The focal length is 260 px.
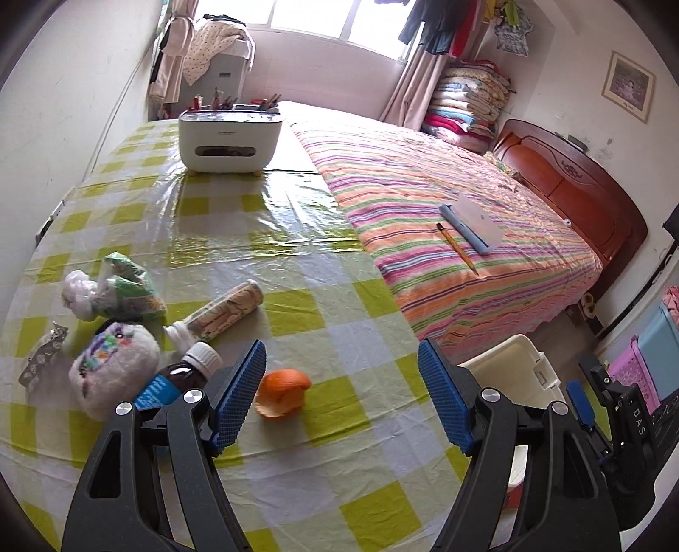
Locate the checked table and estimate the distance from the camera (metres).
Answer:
[297,263], 0.327 metres

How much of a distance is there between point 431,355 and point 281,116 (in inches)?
19.73

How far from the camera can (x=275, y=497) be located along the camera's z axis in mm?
141

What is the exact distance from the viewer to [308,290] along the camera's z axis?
30.1 centimetres

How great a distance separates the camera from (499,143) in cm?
195.9

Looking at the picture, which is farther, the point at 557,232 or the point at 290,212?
the point at 557,232

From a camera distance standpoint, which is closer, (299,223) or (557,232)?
(299,223)

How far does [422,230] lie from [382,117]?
2641 mm

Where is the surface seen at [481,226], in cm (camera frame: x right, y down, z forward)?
(30.6, -11.5, 50.3)

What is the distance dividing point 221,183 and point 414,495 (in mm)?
528

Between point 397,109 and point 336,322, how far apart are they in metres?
2.88

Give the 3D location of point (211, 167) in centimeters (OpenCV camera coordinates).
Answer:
(-24.0, -20.9, 41.4)

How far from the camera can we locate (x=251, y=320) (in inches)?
9.88

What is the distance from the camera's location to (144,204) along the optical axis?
1.072 ft

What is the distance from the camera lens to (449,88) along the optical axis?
201.3 centimetres

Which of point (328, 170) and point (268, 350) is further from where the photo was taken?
point (328, 170)

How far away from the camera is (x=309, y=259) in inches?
13.34

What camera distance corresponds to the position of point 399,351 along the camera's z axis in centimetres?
27.4
